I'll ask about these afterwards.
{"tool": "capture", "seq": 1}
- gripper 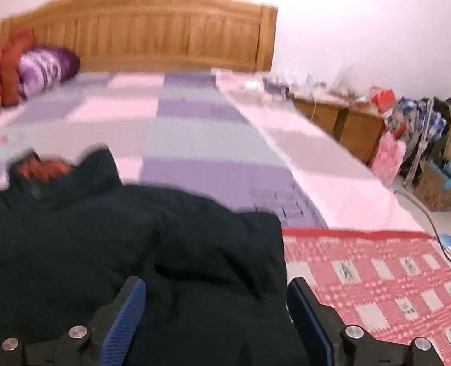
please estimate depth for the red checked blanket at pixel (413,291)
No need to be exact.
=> 27 cm.
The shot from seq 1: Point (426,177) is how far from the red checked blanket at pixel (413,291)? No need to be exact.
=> 195 cm.
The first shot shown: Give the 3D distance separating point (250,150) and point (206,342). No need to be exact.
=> 47 cm.
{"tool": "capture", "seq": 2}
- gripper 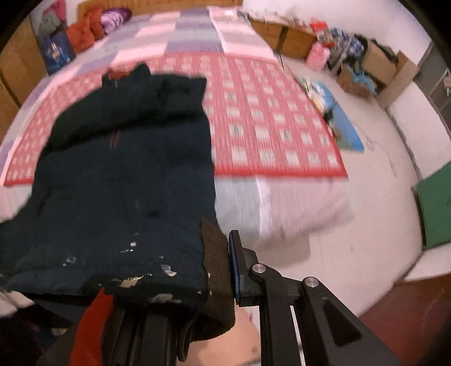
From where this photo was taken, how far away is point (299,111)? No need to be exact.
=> 53 cm.
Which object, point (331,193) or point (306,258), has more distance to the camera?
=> Point (306,258).
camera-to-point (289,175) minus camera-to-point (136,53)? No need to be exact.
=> -22 cm.
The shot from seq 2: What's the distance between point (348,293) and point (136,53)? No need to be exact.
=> 178 cm.
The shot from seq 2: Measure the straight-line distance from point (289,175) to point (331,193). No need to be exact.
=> 14 cm.
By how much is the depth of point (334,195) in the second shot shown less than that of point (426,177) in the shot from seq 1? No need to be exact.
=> 121 cm.
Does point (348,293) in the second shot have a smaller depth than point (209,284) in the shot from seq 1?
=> No.
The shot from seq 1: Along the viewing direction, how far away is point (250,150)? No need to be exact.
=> 59 cm.
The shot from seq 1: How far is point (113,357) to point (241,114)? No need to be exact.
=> 89 cm.
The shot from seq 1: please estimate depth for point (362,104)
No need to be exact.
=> 162 cm.
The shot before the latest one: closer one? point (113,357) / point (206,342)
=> Point (113,357).
